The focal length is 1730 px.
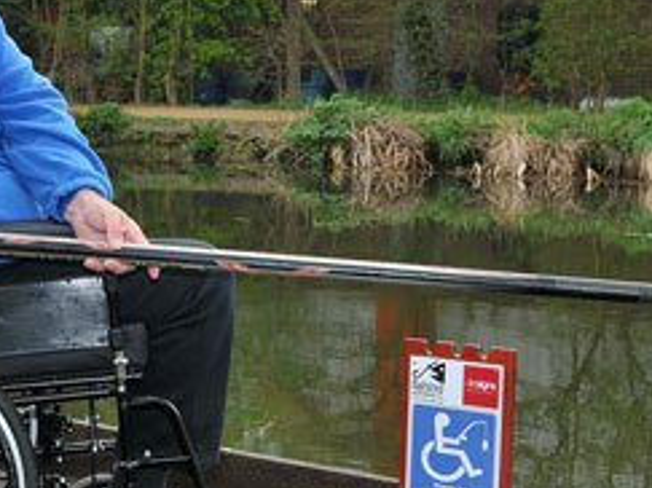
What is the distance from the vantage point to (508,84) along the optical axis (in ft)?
73.5

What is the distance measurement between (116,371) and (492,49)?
20227 millimetres

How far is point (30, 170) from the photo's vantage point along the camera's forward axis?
3.20 m

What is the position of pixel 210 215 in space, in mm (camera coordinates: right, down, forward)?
(-947, -232, 14276)

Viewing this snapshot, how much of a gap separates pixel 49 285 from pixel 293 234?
1004 centimetres

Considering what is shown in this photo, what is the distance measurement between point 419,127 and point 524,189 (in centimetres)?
198

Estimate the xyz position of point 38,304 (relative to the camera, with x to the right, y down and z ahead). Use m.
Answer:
(-0.48, 0.10, 2.91)

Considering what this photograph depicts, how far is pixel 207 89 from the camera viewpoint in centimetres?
2500

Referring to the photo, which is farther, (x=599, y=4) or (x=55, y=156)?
(x=599, y=4)

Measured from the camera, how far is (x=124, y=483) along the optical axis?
2.98 meters

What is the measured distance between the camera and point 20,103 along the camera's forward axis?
10.7ft

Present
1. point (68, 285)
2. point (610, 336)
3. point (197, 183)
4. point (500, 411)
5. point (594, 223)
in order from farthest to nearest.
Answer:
1. point (197, 183)
2. point (594, 223)
3. point (610, 336)
4. point (500, 411)
5. point (68, 285)

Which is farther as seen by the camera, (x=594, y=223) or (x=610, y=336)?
(x=594, y=223)

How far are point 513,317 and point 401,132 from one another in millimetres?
10003

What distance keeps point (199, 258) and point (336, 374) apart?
462cm

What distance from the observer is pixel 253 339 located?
8329 millimetres

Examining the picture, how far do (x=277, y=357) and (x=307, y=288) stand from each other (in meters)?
2.26

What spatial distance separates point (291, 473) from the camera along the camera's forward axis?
3826 mm

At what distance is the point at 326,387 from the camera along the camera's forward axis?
716cm

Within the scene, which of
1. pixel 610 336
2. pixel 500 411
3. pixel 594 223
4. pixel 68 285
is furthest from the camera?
pixel 594 223

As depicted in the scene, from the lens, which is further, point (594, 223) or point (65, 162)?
point (594, 223)

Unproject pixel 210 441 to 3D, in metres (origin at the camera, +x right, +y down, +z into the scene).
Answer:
(-0.21, 0.35, 3.11)

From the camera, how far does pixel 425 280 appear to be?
9.23 feet
